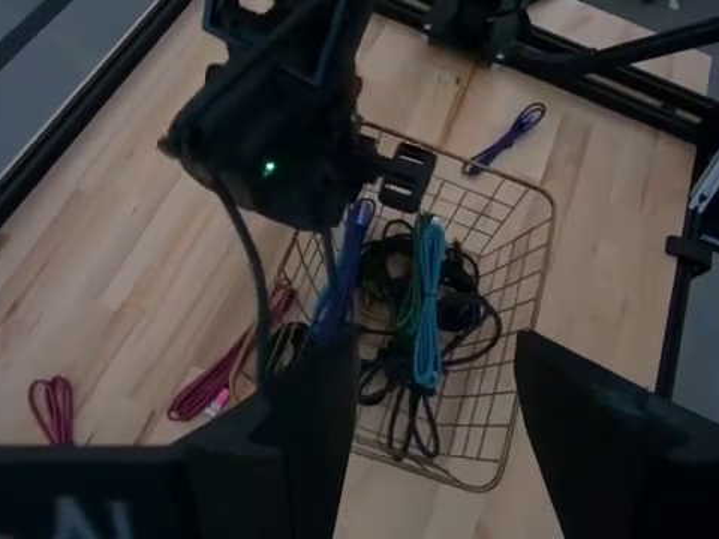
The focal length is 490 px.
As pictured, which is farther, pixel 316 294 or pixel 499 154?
pixel 499 154

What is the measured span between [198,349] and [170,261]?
0.342ft

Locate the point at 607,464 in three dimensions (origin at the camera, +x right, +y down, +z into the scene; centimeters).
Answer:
(3.6, 2.8, 6.7)

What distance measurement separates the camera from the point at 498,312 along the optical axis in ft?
1.762

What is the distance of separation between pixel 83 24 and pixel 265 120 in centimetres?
188.0

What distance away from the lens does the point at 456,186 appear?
1.952 feet

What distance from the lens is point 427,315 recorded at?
0.450 meters

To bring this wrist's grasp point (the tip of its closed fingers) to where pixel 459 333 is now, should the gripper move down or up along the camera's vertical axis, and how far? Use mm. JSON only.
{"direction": "down", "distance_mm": 49}

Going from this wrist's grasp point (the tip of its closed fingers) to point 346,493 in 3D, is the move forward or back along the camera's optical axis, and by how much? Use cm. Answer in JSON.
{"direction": "forward", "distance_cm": 35.6}

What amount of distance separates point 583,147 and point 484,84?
16.1 centimetres

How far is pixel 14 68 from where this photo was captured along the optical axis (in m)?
1.654

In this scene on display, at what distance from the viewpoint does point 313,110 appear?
0.967 feet

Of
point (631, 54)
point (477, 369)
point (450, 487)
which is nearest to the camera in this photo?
point (450, 487)

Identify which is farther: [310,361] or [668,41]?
[668,41]

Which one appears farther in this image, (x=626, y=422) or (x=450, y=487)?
(x=450, y=487)

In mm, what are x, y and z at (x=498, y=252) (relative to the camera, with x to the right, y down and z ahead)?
(165, -20, 566)

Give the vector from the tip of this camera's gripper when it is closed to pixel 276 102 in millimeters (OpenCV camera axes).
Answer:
(-65, -112, 165)

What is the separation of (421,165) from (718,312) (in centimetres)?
155.1

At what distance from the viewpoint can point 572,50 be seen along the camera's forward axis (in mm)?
677

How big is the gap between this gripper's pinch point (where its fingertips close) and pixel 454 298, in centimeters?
39.8

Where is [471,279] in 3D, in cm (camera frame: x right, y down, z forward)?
(12.6, 1.1, 53.6)

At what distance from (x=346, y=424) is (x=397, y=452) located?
1.367ft

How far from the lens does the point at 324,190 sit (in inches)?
13.30

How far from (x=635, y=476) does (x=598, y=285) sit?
0.560 meters

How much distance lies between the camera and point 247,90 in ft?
0.849

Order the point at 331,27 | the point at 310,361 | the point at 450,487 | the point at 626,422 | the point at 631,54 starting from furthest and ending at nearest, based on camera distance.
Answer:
the point at 631,54 > the point at 450,487 > the point at 331,27 > the point at 310,361 > the point at 626,422

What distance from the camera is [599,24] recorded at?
2.371 feet
